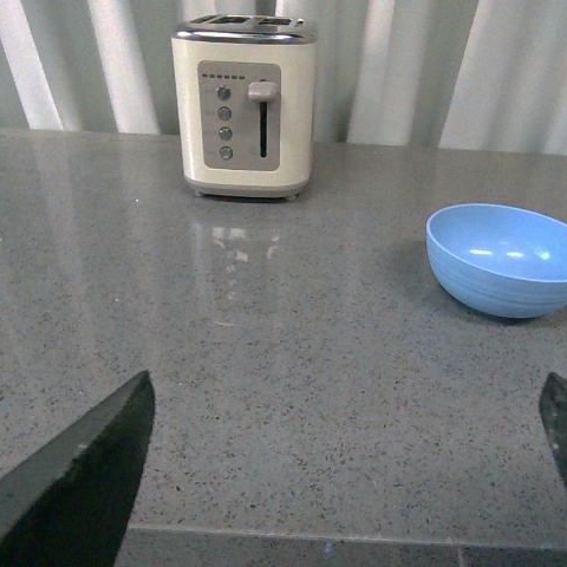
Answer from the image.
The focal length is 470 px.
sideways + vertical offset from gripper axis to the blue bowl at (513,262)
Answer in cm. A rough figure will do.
Move the gripper 19 centimetres right and 12 centimetres down.

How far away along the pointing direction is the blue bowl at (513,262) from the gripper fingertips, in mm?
The blue bowl at (513,262) is 304 millimetres ahead.

